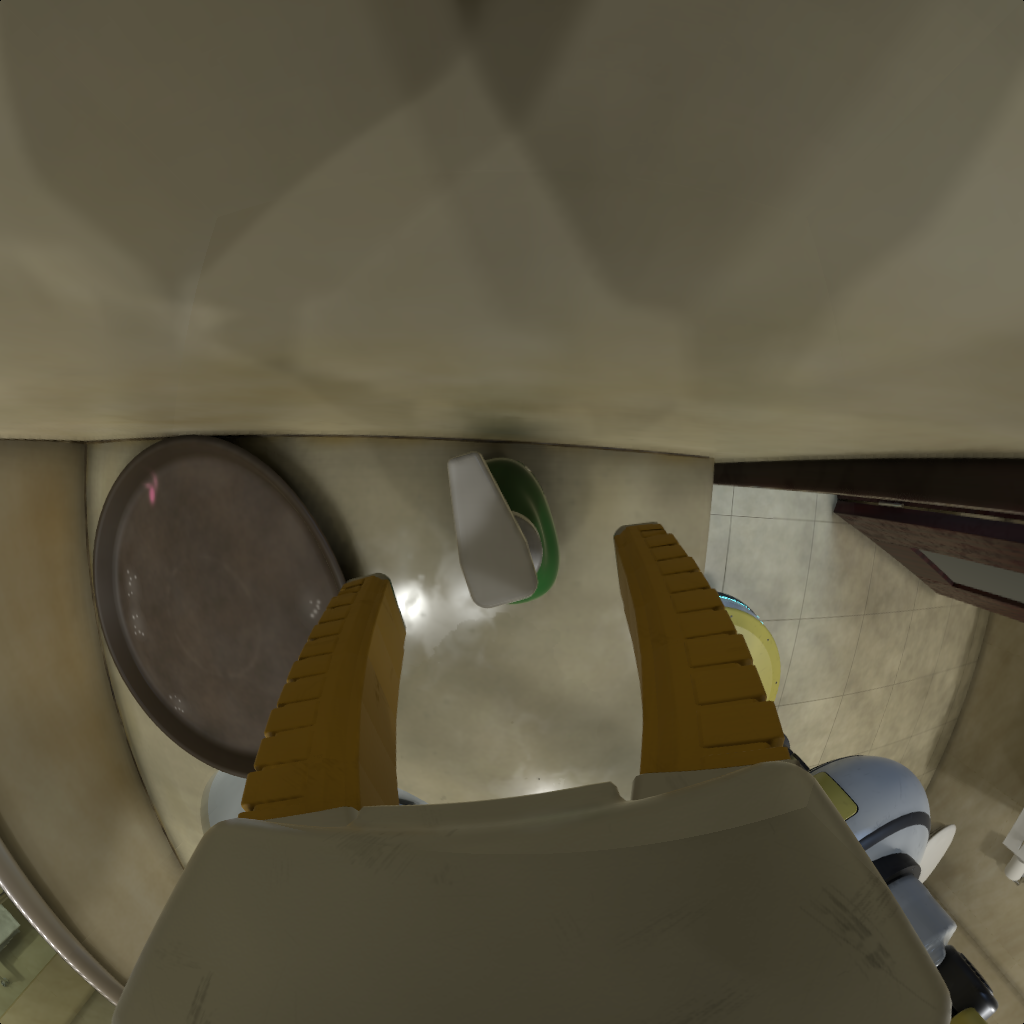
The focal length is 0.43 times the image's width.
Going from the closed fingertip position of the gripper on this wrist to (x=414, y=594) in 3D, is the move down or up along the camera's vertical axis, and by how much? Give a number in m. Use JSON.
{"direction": "down", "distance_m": 0.031}

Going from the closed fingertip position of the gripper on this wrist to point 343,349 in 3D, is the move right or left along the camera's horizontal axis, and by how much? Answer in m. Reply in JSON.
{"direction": "left", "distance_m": 0.029}

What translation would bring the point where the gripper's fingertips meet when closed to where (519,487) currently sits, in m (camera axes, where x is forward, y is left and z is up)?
(0.040, -0.006, 0.040)

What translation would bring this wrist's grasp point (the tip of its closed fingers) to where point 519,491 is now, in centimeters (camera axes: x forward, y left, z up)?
(3.8, -0.6, 3.8)

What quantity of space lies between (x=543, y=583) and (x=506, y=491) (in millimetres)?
50

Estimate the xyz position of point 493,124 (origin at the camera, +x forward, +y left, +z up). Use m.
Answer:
(0.020, 0.001, 0.024)

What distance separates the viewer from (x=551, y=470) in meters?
0.295

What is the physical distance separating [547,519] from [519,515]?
46 millimetres

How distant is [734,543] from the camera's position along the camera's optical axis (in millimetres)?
1099

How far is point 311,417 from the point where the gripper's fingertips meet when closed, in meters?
0.119

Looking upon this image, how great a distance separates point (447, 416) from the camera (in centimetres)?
17.6

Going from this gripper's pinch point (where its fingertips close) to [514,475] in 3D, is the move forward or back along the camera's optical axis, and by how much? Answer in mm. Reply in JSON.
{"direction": "forward", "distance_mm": 44}

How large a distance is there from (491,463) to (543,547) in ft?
0.163

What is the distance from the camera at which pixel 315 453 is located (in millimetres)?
297

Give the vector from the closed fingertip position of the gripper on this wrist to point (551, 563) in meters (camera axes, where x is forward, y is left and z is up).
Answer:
(0.048, -0.022, 0.003)

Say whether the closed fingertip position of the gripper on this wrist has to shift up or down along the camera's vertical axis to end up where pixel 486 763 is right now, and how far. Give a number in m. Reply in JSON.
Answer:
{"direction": "down", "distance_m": 0.177}

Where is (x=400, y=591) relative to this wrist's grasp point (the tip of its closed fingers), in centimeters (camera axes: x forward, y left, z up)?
(13.9, 7.8, -2.9)

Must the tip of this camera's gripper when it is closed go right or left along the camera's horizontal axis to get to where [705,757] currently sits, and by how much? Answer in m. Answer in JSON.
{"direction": "right", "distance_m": 0.031}

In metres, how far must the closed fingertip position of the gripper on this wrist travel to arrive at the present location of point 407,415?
0.082

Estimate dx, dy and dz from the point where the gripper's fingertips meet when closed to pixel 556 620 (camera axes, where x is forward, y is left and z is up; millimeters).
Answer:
(138, -34, -49)
